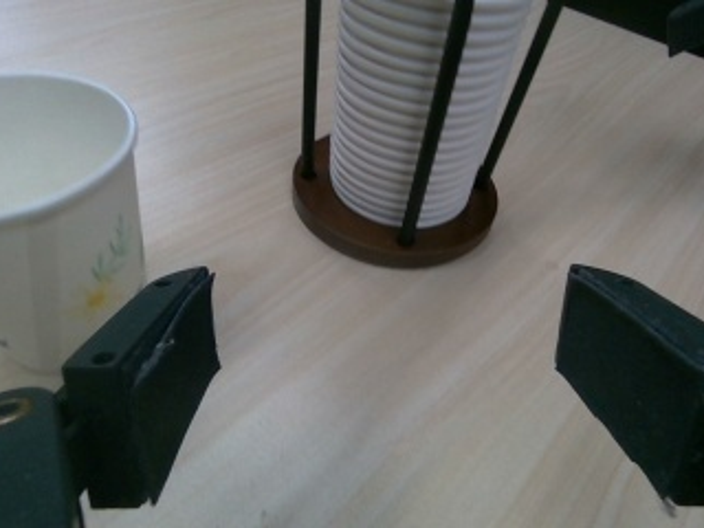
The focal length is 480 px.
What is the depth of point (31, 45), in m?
0.331
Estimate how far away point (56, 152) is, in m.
0.165
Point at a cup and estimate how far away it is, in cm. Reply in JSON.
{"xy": [9, 214], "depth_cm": 10.9}
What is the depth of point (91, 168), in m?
0.167
